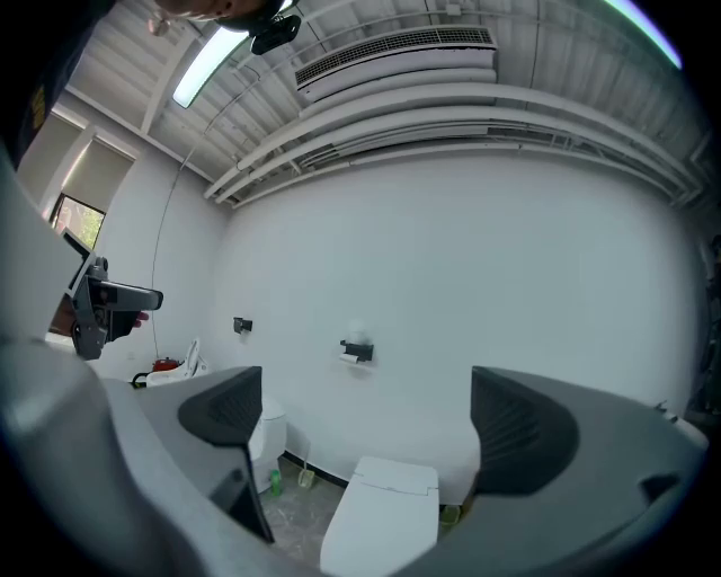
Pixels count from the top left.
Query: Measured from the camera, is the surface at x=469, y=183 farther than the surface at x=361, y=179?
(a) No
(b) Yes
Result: a
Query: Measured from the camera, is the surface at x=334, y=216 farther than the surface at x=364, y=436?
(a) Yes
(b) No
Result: a
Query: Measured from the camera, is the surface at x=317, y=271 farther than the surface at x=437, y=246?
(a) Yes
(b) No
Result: a
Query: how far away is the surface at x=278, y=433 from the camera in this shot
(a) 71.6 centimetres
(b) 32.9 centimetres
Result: a
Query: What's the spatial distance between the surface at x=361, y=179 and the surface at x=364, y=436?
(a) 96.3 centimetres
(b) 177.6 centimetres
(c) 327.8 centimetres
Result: b
